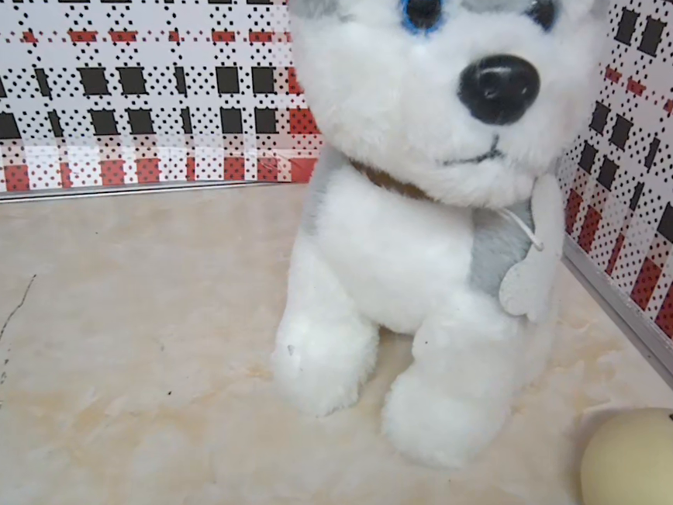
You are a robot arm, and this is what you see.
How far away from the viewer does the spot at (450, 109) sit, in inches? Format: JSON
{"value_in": 6.1}

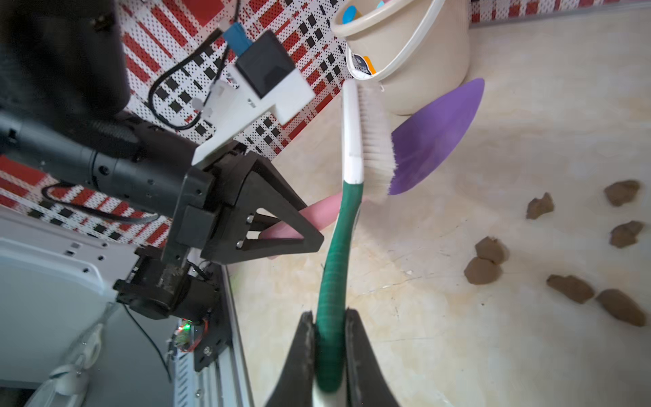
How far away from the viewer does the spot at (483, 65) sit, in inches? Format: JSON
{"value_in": 16.1}

